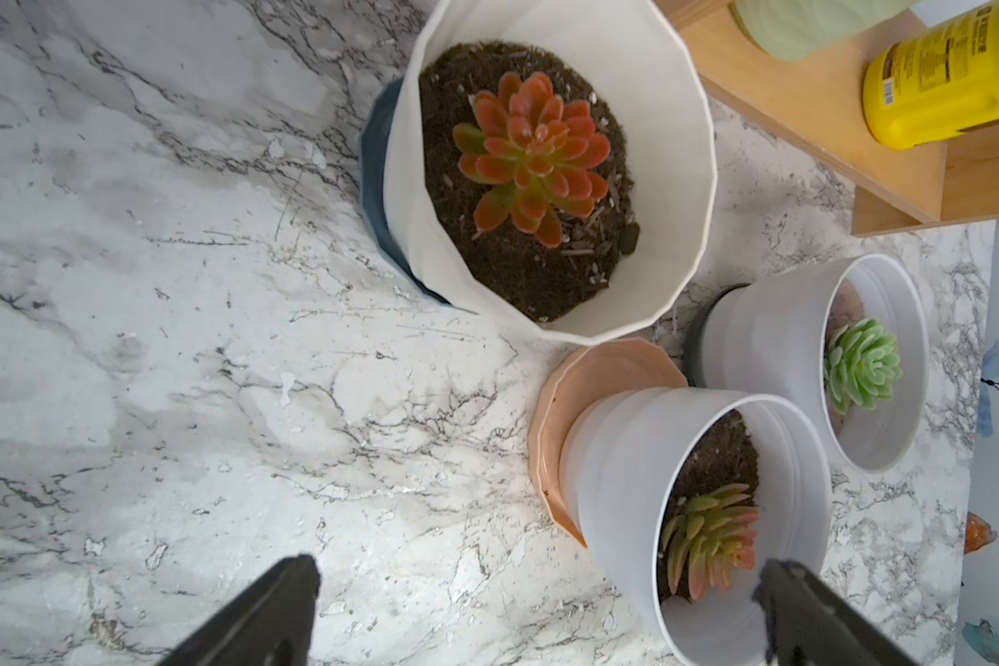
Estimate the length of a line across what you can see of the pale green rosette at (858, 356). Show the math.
Physical span ≈ 5.2 cm
Edge pixels: (851, 325), (872, 409)
Span in the image = sqrt((872 - 851)^2 + (409 - 325)^2) = 87 px
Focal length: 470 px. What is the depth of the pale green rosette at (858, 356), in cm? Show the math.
Distance from the camera = focal length * physical span / span in the image = 470 * 5.2 / 87 = 28.1 cm
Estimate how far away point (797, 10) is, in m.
0.264
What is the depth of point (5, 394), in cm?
19.2
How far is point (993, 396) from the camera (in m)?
0.699
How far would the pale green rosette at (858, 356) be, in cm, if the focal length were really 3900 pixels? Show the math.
Distance from the camera = focal length * physical span / span in the image = 3900 * 5.2 / 87 = 233.1 cm
